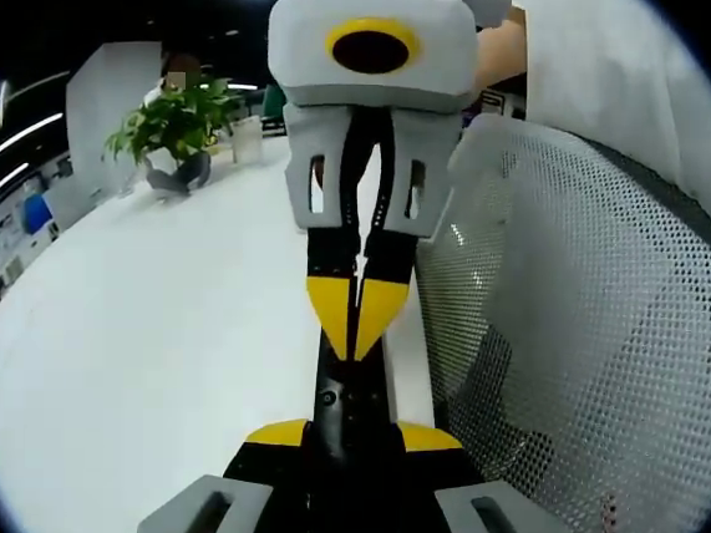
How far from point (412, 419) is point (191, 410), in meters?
roughly 0.137 meters
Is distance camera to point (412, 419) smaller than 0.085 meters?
No.
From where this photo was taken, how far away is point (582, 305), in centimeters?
10.6 centimeters, roughly.
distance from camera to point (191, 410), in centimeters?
Maybe 12.4 centimeters.
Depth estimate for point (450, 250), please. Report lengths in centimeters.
Somewhere near 22.6 centimeters.
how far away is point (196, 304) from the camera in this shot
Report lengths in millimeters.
The depth is 206 millimeters.
